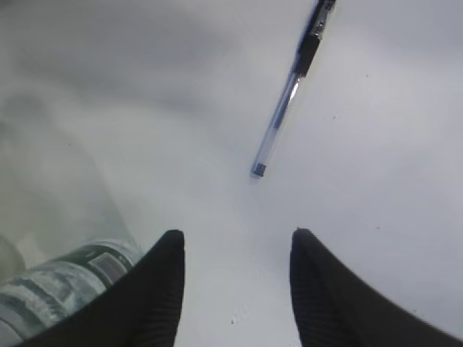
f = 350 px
| the bottle located at x=65, y=283 separation from fingertips | 94 mm |
